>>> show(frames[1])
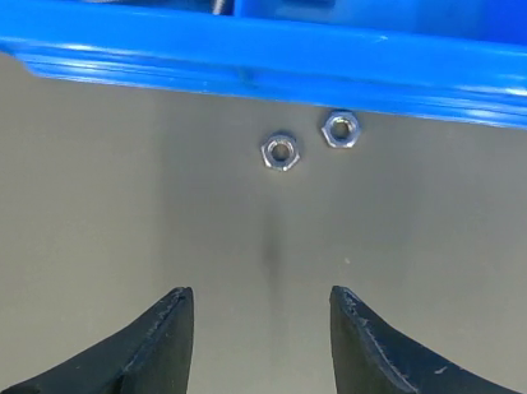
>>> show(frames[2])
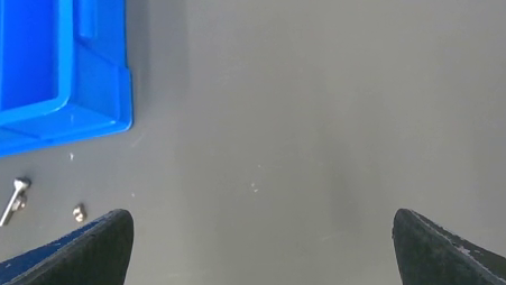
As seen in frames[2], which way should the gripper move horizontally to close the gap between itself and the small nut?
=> Left.
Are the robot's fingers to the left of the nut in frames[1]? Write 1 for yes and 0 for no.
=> 1
